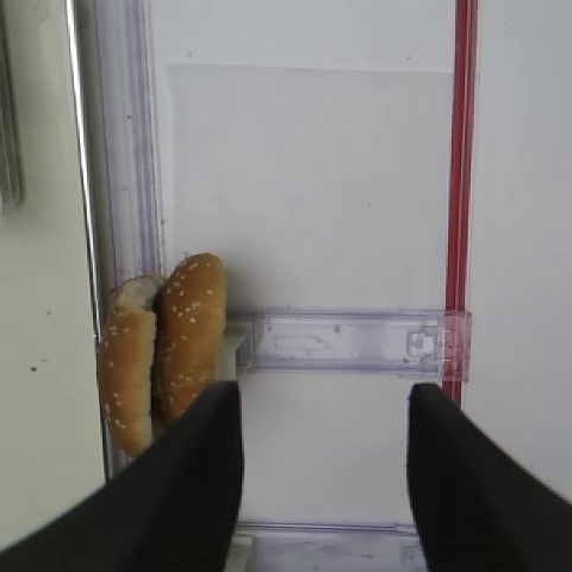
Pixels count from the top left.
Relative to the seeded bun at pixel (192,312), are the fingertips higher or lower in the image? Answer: lower
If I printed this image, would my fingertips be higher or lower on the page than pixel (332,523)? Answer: higher
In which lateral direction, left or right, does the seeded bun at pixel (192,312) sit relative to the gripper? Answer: left
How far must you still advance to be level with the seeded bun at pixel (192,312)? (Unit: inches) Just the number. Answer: 5
